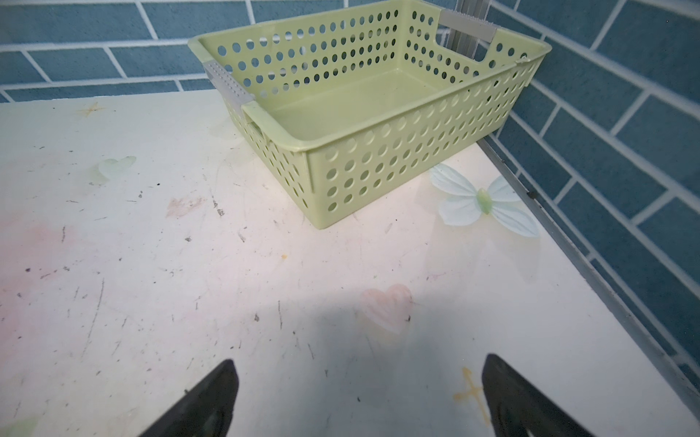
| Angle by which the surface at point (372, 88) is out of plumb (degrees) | 89 |
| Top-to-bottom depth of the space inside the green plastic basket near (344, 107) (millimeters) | 81 |
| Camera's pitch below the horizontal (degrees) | 50 |
